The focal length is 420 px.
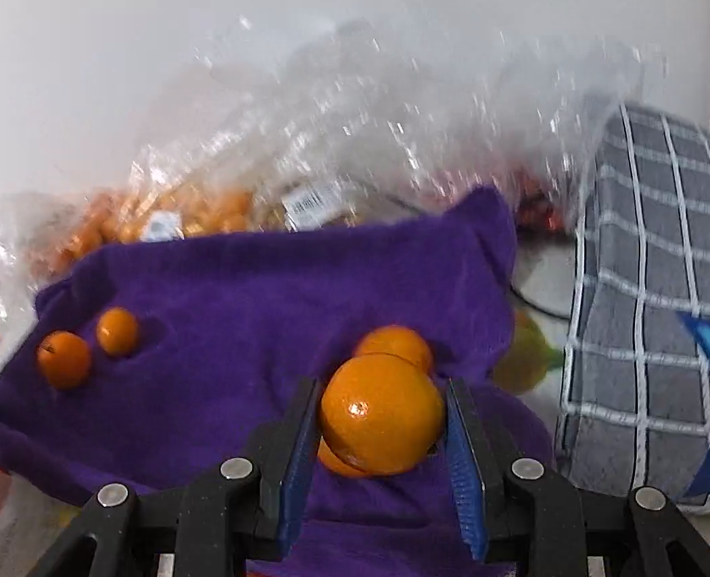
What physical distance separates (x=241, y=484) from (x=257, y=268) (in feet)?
0.817

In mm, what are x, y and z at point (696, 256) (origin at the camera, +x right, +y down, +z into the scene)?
(219, -21, 202)

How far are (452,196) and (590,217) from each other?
0.104 m

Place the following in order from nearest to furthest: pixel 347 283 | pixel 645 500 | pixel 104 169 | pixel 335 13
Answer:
1. pixel 645 500
2. pixel 347 283
3. pixel 335 13
4. pixel 104 169

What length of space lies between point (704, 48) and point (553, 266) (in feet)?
1.230

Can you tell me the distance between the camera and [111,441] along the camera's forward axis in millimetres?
210

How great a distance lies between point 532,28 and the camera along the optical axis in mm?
333

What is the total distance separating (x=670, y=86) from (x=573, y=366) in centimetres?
40.5

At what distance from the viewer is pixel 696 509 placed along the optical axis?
113 millimetres

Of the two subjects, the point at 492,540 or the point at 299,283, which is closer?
the point at 492,540

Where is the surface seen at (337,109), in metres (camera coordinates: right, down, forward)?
(-0.017, -0.155, 0.337)

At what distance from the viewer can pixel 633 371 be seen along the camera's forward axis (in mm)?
171

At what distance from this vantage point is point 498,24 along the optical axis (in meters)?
0.336

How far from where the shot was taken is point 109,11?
33.4 cm

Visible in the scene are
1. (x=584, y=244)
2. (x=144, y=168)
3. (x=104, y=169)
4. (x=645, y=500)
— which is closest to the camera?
(x=645, y=500)

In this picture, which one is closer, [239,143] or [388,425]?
[388,425]

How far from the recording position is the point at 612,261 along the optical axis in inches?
8.07

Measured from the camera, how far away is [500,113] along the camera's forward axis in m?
0.246

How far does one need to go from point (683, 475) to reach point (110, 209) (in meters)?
0.555

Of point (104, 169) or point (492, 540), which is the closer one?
point (492, 540)

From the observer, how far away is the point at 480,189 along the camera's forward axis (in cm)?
27.1

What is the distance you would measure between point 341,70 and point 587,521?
370mm

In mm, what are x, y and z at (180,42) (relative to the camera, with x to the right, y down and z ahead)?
(-191, -261, 363)
